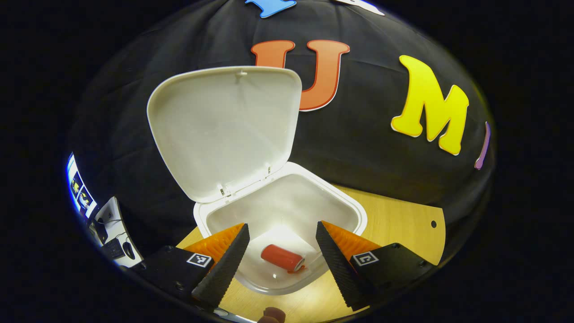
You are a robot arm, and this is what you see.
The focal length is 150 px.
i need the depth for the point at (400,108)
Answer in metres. 0.259 metres.
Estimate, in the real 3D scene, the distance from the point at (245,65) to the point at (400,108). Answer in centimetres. 48.7 centimetres.
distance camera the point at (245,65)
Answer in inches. 13.6 inches.
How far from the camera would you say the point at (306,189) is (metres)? 0.224 metres.
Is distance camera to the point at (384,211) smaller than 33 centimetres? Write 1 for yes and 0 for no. 0
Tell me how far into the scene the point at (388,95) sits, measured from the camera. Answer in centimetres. 25.8 centimetres.
